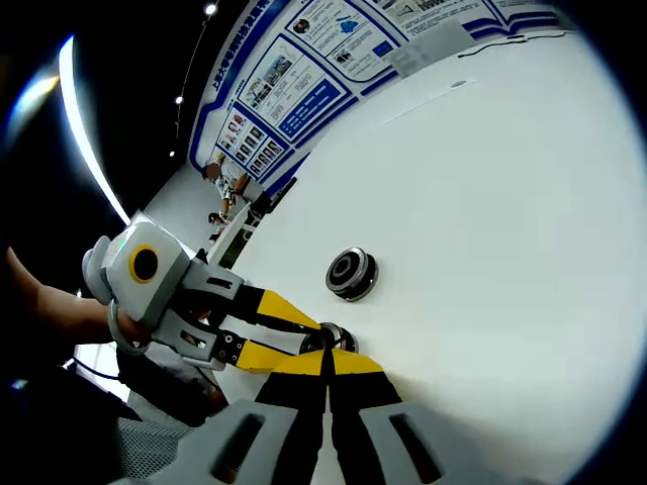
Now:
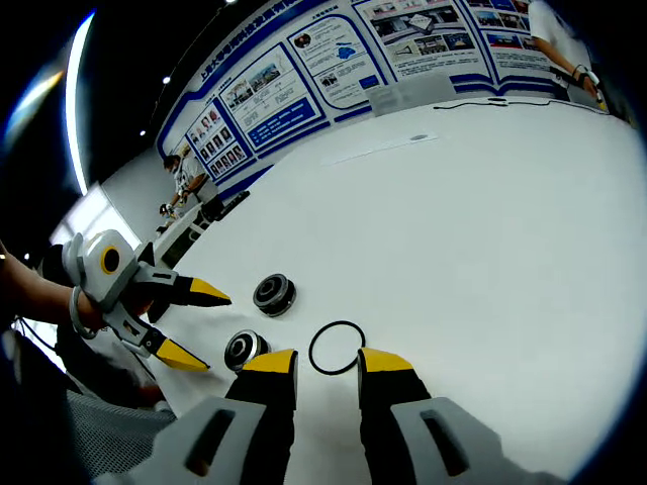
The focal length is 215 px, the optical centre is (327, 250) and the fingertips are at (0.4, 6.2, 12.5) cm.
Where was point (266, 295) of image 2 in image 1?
[342, 276]
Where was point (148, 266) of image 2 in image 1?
[202, 264]
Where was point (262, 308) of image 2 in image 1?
[339, 293]
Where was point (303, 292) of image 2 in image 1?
[387, 265]
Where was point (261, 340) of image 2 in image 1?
[343, 331]
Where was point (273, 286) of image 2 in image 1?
[349, 264]
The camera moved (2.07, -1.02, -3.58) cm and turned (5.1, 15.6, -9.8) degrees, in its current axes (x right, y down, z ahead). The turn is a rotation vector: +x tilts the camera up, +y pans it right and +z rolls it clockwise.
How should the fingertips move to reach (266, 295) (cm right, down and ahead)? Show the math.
In image 1: (342, 276)
Lens distortion: too large to triangulate
Estimated depth ≈ 19.6 cm
Right of the camera ≈ -5.8 cm
Down from the camera ≈ 4.3 cm
From the fingertips = (right, down, depth) − fingertips = (-5.8, 4.3, 19.6) − (0.4, 6.2, 12.5) = (-6.2, -1.9, 7.1) cm
Between the fingers? no
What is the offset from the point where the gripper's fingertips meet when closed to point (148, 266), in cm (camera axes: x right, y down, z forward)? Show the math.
In image 1: (202, 264)
Lens distortion: too large to triangulate
Estimated depth ≈ 19.2 cm
Right of the camera ≈ -21.7 cm
Down from the camera ≈ 2.0 cm
From the fingertips = (right, down, depth) − fingertips = (-21.7, 2.0, 19.2) − (0.4, 6.2, 12.5) = (-22.1, -4.2, 6.7) cm
Between the fingers? no
